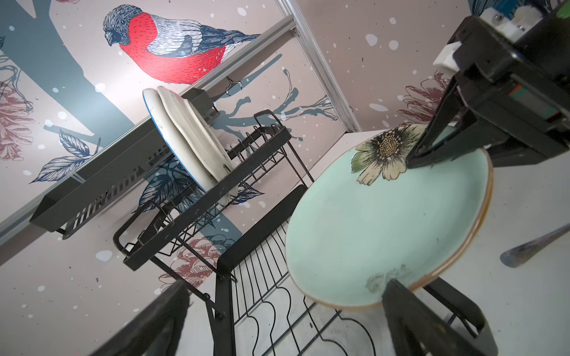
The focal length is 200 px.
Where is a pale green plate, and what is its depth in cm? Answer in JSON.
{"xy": [396, 227], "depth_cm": 18.0}
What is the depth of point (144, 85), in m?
0.548
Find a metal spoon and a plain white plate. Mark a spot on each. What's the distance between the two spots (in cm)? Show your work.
Metal spoon: at (517, 255), depth: about 22.9 cm
Plain white plate: at (175, 140), depth: about 23.9 cm
Gap in the image plane: about 41.7 cm
Depth gap = 23.9 - 22.9 = 1.0 cm
Total distance = sqrt(gap in the image plane^2 + depth gap^2) = sqrt(41.7^2 + 1.0^2) = 41.7 cm
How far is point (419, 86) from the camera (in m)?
0.522
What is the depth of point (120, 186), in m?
0.414
